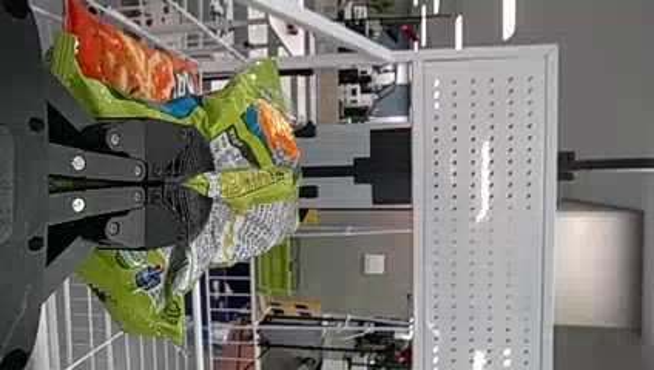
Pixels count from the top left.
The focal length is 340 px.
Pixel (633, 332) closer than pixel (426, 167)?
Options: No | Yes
No
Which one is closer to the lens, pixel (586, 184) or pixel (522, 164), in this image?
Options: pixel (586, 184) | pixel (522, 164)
pixel (522, 164)
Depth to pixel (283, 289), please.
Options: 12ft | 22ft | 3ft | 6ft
6ft
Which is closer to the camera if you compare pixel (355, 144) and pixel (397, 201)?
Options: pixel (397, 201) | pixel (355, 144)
pixel (397, 201)
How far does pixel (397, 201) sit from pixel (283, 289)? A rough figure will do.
3ft
